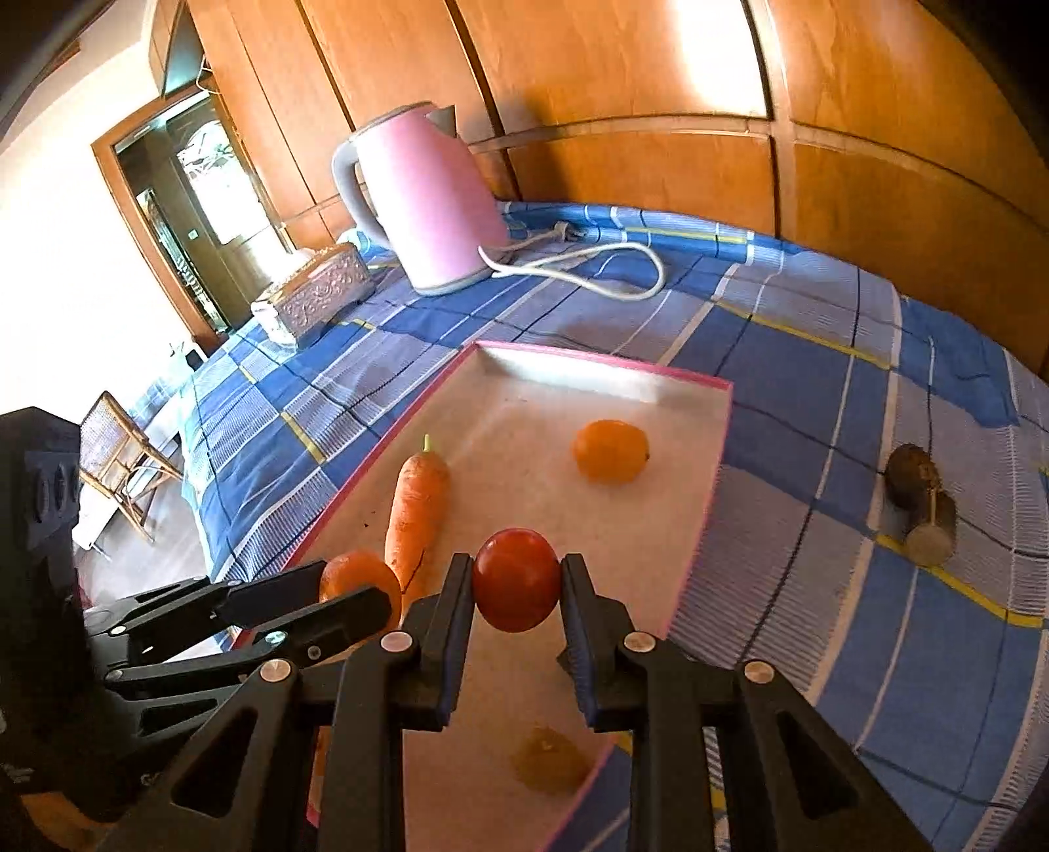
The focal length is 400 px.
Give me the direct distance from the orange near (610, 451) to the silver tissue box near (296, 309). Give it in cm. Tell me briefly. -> 49.1 cm
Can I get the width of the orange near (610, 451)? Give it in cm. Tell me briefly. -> Around 3.9 cm across.
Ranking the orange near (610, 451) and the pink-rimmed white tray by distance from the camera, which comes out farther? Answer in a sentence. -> The pink-rimmed white tray is deeper.
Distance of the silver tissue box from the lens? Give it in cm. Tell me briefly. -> 47.5 cm from the camera.
